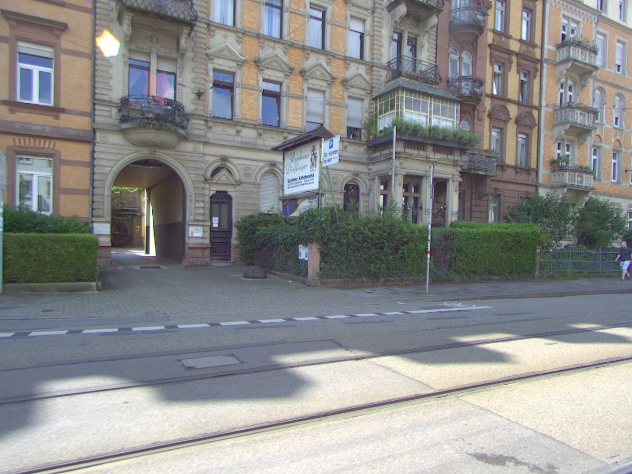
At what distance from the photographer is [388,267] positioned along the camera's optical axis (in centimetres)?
1444

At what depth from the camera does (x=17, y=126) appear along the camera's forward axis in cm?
1385

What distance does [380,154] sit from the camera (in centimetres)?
2022

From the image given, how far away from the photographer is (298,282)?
12.9 m

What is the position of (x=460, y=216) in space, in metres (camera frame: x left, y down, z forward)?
(-8.18, -1.10, 24.82)

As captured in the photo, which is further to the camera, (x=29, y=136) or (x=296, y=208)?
(x=29, y=136)

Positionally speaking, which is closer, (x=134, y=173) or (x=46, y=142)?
(x=46, y=142)

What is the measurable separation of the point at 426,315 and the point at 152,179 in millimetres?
20180

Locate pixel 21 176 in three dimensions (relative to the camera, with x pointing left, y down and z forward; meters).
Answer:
(10.36, -2.05, 14.52)

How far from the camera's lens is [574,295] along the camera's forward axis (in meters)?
13.4

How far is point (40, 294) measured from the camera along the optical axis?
9169mm

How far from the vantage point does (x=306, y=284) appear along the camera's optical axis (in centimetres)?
1254

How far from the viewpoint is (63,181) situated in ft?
48.1

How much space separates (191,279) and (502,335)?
8958 mm

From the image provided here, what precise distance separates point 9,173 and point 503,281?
1742 cm

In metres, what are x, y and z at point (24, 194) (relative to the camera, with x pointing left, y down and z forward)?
(10.28, -1.44, 14.54)

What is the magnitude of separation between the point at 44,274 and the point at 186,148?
823cm

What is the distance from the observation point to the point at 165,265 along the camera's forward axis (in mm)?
15974

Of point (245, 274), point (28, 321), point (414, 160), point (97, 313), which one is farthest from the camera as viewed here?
point (414, 160)

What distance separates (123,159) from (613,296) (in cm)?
1659

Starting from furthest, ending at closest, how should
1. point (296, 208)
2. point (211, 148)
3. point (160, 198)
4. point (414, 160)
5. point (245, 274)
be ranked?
1. point (160, 198)
2. point (414, 160)
3. point (211, 148)
4. point (245, 274)
5. point (296, 208)

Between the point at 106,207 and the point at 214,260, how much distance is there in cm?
451

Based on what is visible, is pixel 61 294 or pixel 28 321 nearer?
pixel 28 321
